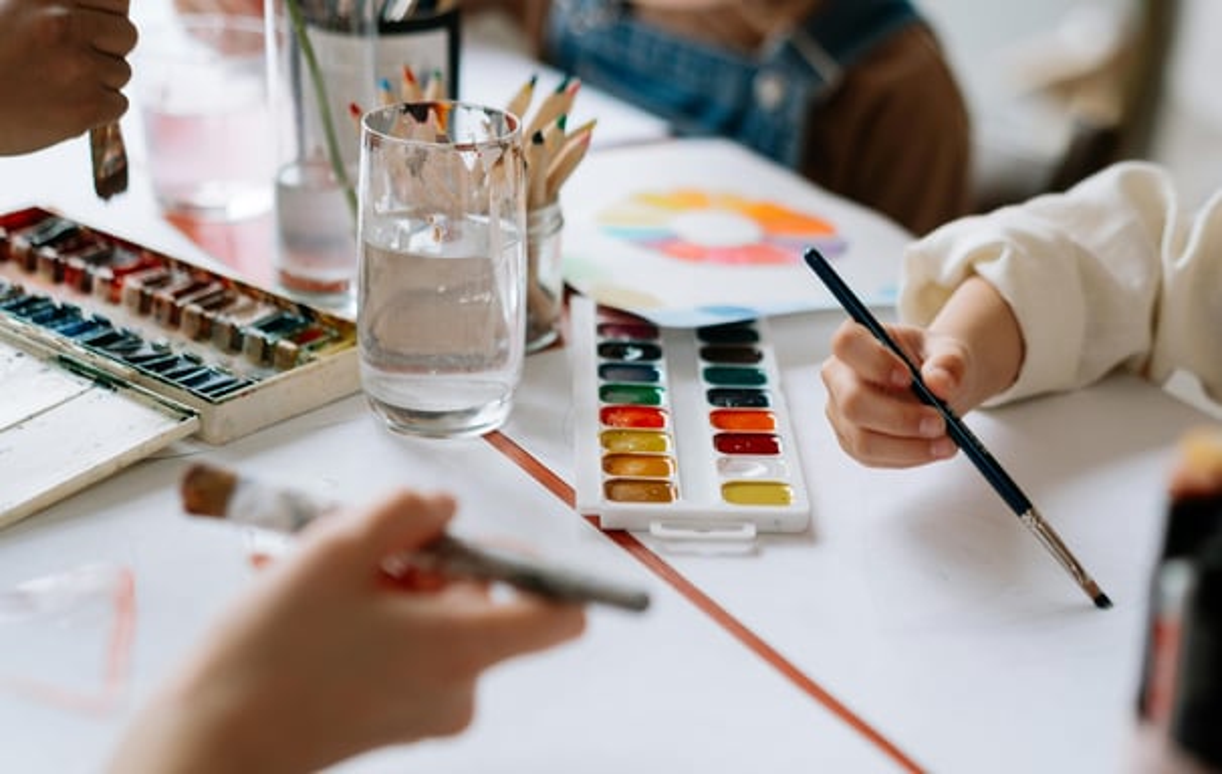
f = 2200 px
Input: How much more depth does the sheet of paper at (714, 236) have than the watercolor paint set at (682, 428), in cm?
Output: 20.3
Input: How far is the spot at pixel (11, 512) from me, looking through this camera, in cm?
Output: 87.3
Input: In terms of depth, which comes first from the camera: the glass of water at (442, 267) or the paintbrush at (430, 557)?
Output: paintbrush
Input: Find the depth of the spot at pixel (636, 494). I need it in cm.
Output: 91.0
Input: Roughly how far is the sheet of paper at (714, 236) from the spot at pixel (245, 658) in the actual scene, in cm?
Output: 51.3
